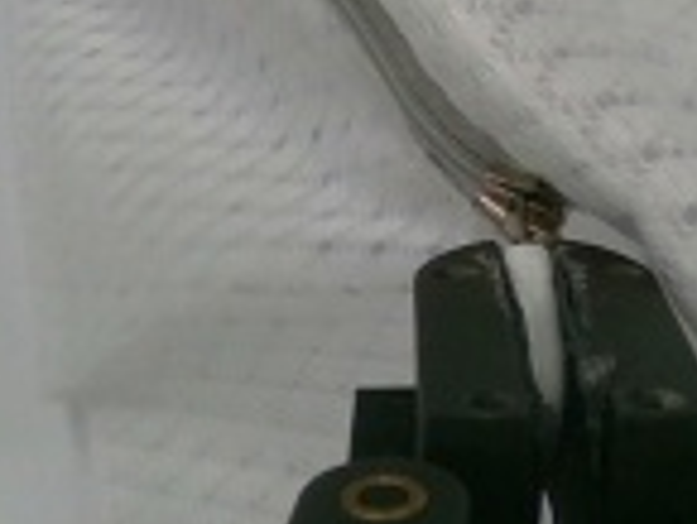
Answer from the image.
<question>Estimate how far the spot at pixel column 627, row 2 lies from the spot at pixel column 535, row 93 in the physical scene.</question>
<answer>30 millimeters.</answer>
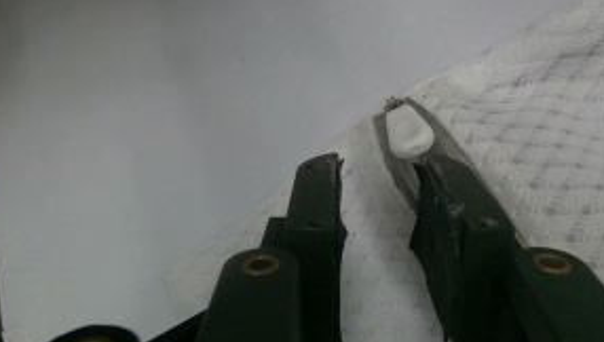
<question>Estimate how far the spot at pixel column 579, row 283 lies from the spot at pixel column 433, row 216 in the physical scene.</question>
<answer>28 millimeters.</answer>
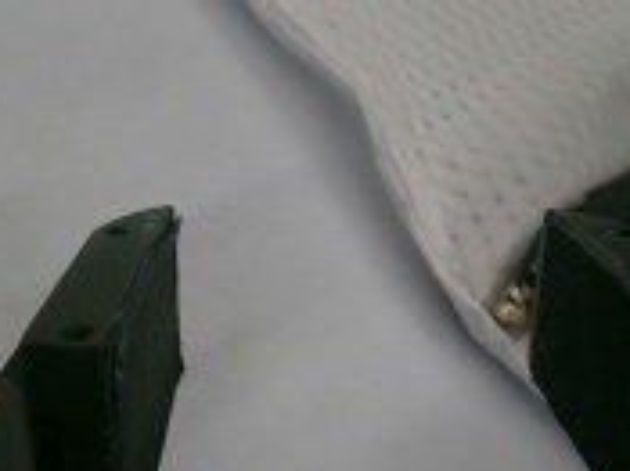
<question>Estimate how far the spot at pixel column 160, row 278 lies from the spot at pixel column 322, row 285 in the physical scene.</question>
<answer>71 millimeters.</answer>
